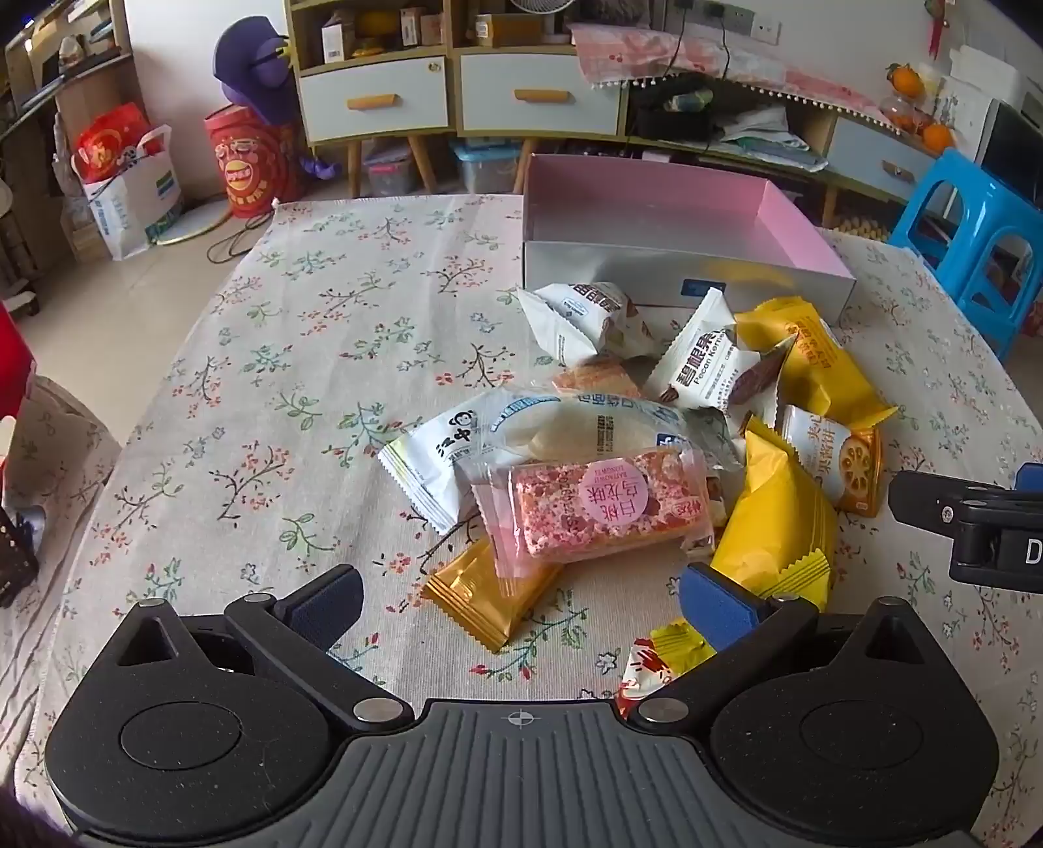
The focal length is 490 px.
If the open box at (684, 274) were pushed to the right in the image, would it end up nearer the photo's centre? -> No
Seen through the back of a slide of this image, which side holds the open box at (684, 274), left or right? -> Left
